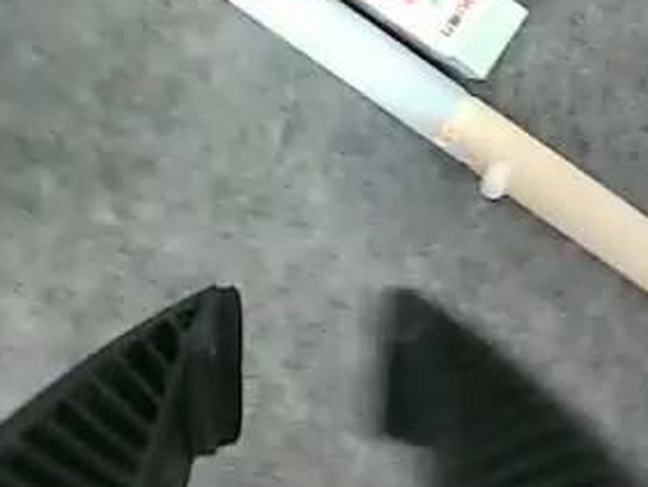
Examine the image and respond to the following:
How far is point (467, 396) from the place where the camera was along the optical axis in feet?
0.366

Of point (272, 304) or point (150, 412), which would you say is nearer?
point (150, 412)

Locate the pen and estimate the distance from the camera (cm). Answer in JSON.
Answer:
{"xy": [458, 129], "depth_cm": 20.2}

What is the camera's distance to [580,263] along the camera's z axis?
21.2 cm

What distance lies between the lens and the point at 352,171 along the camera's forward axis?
0.674 ft

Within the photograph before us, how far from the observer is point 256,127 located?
203 millimetres

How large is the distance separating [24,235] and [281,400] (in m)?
0.060

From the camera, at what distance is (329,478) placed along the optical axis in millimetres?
211

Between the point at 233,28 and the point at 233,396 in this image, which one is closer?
the point at 233,396

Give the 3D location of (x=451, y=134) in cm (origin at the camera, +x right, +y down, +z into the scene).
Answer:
(2.5, -2.1, 20.3)

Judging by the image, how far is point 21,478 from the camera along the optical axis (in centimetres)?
9.8

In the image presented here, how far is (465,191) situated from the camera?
208 millimetres

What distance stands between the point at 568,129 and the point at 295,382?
2.95 inches

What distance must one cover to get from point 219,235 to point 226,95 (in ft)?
0.091

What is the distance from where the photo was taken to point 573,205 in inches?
8.00

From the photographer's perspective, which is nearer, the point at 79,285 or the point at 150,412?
the point at 150,412

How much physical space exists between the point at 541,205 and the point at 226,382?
0.097 meters

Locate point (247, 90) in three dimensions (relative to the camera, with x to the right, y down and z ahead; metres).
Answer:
(-0.015, -0.030, 0.202)
